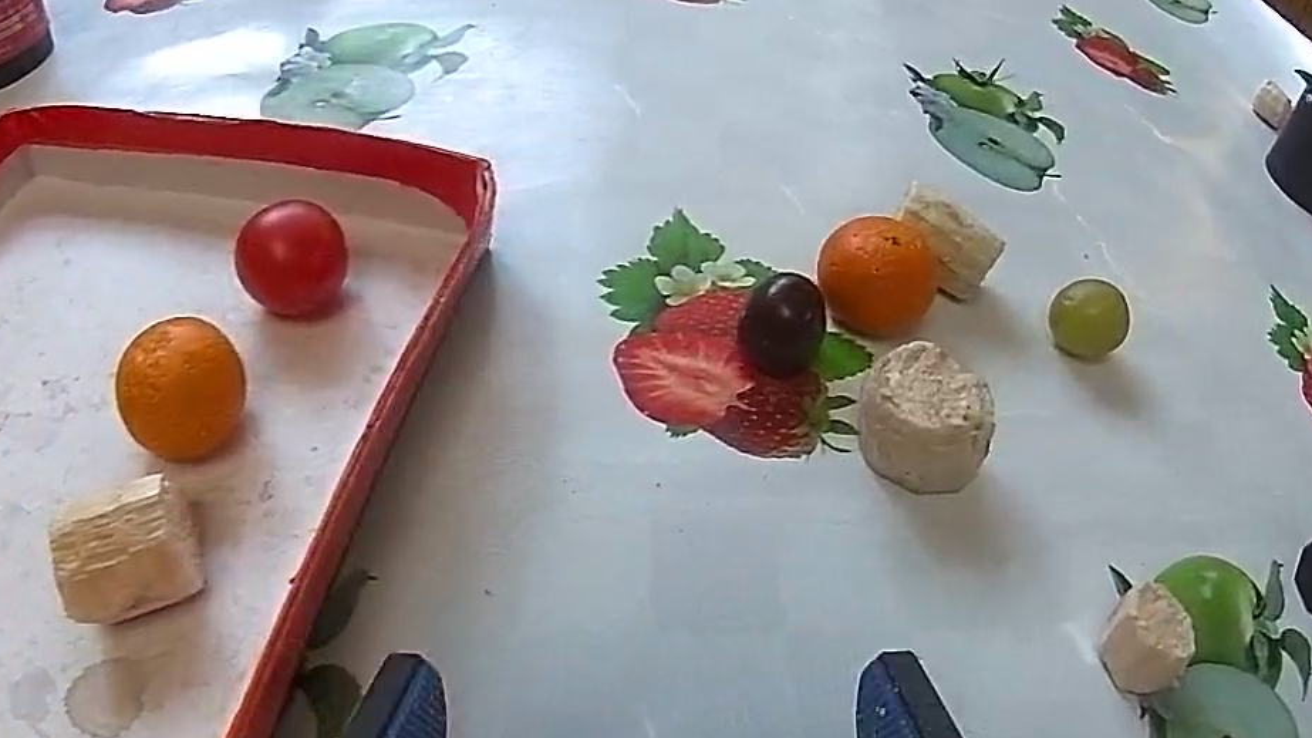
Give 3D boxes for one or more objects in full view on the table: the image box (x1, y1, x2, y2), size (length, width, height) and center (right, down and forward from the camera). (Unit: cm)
- dark purple grape: [738, 273, 827, 377], [2.2, 1.7, 2.3], [3.4, -1.0, 24.0] cm

